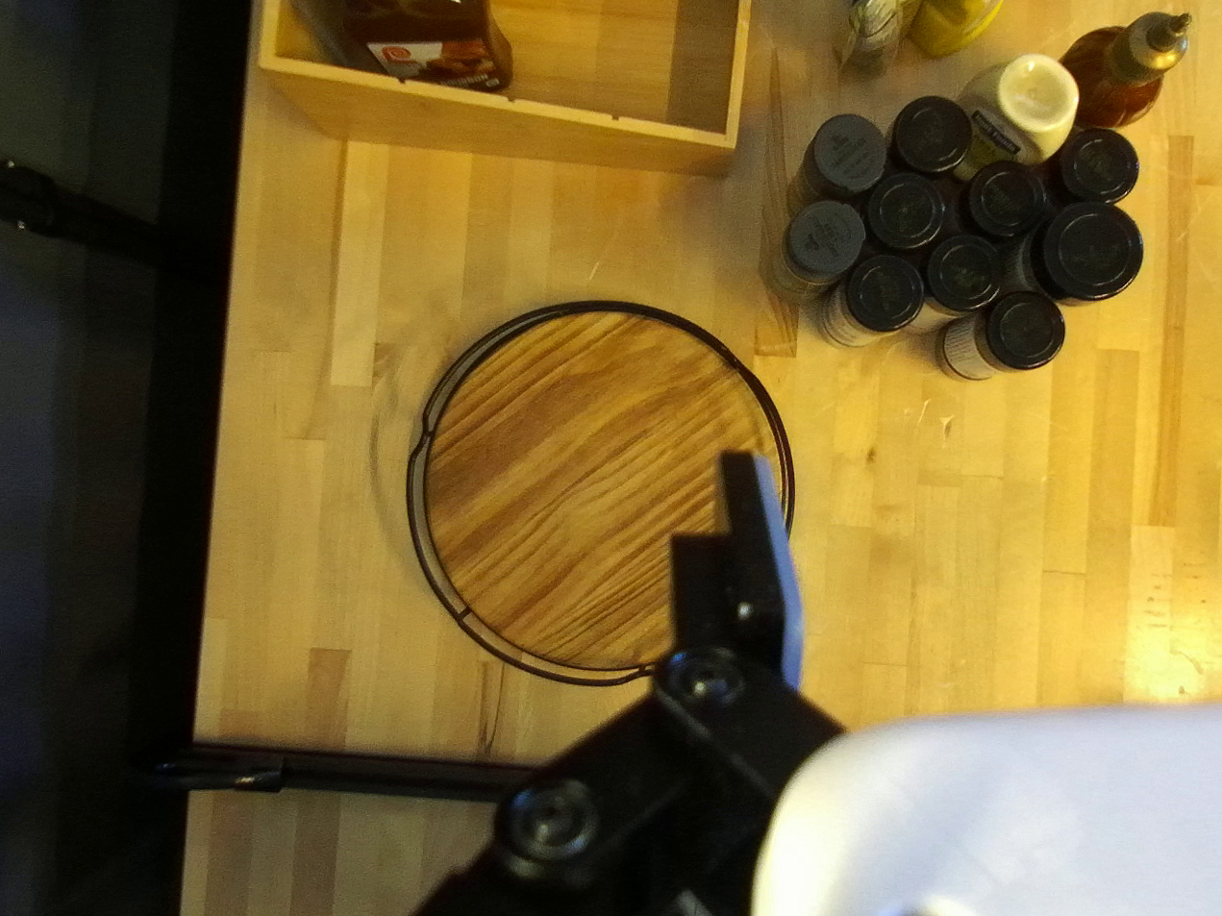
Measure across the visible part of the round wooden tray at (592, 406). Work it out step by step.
True size ≈ 24.5 cm
Edges: (457, 619), (715, 339)
Size in pixels = √((715 - 457)² + (619 - 339)²) = 381 px
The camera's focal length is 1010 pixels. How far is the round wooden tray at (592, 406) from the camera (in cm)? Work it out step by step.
Distance from the camera = focal length · true size / size in pixels = 1010 · 24.5 / 381 = 64.9 cm
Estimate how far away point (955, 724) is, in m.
0.081
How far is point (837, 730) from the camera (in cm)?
9.6
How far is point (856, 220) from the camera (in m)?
0.559
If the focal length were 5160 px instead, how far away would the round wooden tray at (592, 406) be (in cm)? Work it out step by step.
Distance from the camera = focal length · true size / size in pixels = 5160 · 24.5 / 381 = 331.8 cm
